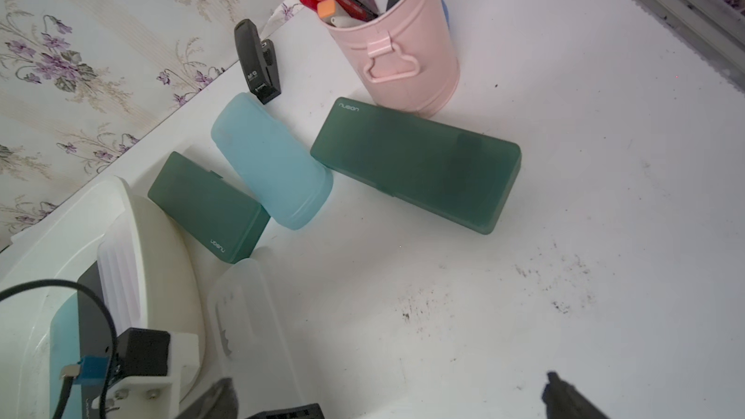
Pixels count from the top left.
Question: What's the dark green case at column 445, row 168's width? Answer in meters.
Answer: 0.070 m

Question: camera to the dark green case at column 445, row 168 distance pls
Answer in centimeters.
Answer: 26.0 cm

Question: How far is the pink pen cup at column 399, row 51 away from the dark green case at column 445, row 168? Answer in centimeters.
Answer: 9.1 cm

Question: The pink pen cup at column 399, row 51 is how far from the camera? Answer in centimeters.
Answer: 23.8 cm

